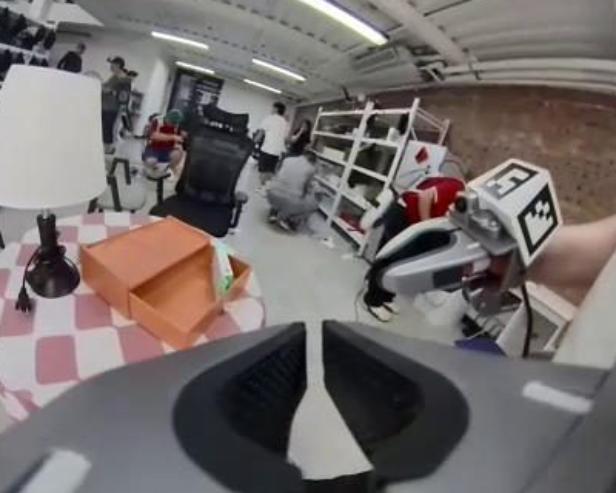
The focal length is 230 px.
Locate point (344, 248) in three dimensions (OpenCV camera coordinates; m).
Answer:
(0.466, 0.034, 2.982)

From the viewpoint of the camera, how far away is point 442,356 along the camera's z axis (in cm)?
7.0

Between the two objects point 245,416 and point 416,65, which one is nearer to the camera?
point 245,416

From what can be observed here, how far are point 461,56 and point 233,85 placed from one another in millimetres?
4468

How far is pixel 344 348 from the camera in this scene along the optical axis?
10.1 cm

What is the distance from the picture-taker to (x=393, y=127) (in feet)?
8.519

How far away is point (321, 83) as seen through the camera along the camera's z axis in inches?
172.55

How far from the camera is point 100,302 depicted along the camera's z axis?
33.5 cm

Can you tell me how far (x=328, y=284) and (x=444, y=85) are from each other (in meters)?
3.040

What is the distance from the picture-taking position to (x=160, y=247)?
438mm

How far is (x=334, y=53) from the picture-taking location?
10.115 ft

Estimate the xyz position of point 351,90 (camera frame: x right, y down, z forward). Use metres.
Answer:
(0.937, -3.237, 4.116)

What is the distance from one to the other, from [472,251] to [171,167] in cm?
346.3

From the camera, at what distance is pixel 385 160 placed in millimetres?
2782

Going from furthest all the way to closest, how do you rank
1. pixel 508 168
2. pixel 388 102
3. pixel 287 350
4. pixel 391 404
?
pixel 388 102, pixel 508 168, pixel 287 350, pixel 391 404

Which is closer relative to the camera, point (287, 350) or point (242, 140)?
point (287, 350)

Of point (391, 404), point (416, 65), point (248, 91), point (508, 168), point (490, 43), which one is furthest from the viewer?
point (248, 91)

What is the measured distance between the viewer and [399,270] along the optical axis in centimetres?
21.4

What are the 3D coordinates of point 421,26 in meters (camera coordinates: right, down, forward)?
(1.239, -2.289, 1.660)

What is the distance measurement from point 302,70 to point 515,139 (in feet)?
13.923

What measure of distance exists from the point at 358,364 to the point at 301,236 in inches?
111.15

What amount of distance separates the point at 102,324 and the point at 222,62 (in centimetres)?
585.5
